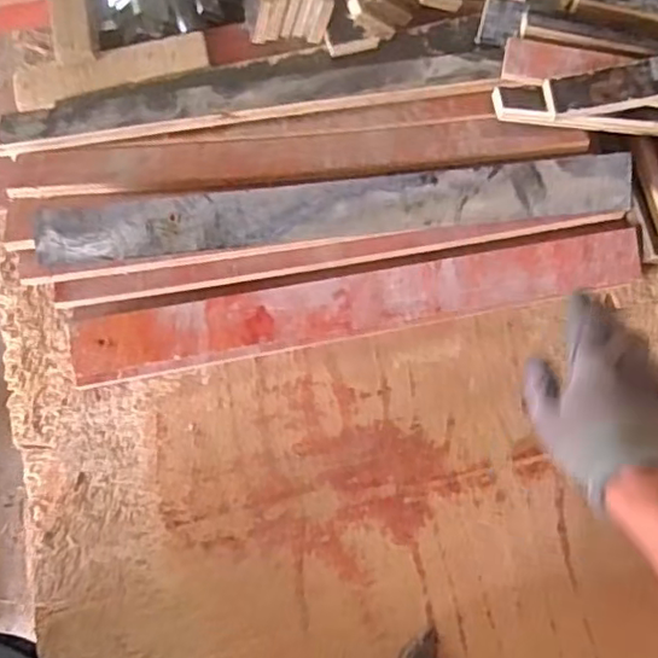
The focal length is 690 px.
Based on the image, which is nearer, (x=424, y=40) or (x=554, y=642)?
(x=554, y=642)

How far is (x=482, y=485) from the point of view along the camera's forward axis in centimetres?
60.4

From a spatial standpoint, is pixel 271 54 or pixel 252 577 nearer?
pixel 252 577

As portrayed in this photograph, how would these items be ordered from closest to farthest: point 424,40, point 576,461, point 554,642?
point 576,461, point 554,642, point 424,40

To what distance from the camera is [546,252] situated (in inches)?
24.46

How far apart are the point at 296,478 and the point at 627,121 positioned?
0.43 metres

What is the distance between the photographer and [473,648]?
57.2 centimetres

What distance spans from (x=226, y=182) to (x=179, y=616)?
0.38m

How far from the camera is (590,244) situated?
0.62m

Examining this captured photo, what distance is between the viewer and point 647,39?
0.63 meters

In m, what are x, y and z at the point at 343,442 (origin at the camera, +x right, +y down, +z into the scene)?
(0.013, 0.102, 0.615)

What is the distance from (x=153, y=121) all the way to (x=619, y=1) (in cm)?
45.1

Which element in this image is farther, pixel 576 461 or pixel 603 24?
pixel 603 24

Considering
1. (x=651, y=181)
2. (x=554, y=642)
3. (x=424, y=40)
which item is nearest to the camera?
(x=554, y=642)

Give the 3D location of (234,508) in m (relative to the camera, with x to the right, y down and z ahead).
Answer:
(-0.082, 0.159, 0.602)

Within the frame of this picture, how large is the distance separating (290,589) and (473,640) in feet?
0.53

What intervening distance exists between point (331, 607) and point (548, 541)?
19.6 centimetres

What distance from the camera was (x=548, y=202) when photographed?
608 mm

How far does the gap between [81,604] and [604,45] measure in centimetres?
66.9

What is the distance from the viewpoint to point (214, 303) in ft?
1.99

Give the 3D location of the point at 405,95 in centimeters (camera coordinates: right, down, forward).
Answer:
(7.2, -21.7, 64.9)

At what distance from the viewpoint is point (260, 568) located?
58.9cm

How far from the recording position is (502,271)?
61.9 centimetres
